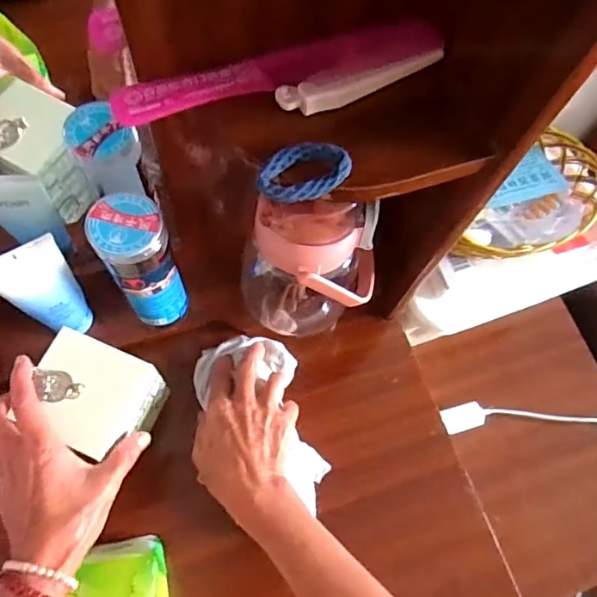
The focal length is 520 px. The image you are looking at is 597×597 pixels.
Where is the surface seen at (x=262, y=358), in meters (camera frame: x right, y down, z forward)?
(-0.035, 0.059, 0.510)

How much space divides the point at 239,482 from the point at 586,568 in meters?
0.498

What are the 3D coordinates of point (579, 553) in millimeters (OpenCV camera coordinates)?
(345, 314, 639)

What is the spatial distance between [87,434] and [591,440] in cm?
60.7

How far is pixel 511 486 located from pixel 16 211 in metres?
0.635

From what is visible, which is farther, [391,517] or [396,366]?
[396,366]

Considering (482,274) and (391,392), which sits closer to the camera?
(391,392)

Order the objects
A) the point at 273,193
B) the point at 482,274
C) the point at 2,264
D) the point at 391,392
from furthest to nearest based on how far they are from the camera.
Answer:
1. the point at 482,274
2. the point at 391,392
3. the point at 2,264
4. the point at 273,193

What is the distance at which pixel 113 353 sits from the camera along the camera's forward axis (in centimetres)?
41.5

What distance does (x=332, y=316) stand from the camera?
1.745 feet

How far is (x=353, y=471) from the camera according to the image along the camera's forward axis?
1.645 feet

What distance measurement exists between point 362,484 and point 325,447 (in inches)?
1.93

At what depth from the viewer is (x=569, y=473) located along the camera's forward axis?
0.657m

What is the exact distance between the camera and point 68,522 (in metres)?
0.341

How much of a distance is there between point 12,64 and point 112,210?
0.778 ft

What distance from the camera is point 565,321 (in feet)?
2.429

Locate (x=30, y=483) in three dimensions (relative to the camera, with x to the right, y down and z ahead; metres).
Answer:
(-0.180, 0.125, 0.350)

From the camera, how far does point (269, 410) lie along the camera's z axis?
0.441 m

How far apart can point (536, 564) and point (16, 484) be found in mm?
599

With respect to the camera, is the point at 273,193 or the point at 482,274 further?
the point at 482,274

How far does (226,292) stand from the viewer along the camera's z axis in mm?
567

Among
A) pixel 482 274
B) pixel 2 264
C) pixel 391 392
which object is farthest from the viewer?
pixel 482 274

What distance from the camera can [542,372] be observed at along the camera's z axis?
2.326 feet
